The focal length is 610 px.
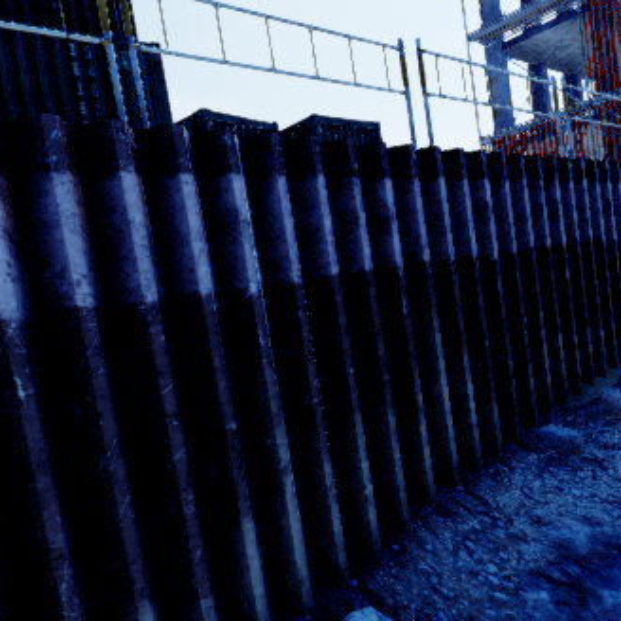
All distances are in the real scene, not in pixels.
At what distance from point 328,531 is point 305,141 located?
3441 millimetres

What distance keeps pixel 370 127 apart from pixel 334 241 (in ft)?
35.0

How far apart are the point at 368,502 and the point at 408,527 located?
678 mm

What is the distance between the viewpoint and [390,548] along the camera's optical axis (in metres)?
5.75

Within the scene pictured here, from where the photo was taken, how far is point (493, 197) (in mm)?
8172

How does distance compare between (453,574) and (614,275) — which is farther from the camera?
(614,275)

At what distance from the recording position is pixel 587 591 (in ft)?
18.4

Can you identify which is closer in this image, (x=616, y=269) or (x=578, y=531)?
(x=578, y=531)

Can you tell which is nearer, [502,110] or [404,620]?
[404,620]

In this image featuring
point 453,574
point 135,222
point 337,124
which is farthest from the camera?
point 337,124

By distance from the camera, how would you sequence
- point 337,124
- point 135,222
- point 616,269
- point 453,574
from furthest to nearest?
1. point 337,124
2. point 616,269
3. point 453,574
4. point 135,222

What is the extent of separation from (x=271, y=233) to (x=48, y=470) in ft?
8.83

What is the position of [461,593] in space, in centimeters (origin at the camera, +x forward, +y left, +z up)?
(538, -131, -254)

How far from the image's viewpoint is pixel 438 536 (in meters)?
5.96

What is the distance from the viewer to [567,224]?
9.66 meters

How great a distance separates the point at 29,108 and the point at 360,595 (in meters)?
6.79

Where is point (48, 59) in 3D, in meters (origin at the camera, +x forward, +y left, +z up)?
(7.79, 3.41, 3.19)

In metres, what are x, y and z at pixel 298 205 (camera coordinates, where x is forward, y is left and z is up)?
(5.57, 0.15, 0.90)

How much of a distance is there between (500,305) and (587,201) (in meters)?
3.31

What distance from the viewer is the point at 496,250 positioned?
7876 millimetres

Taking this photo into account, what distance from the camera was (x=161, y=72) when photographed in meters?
9.00

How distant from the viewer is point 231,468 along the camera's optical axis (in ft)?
14.7

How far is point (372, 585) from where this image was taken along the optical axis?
531 centimetres
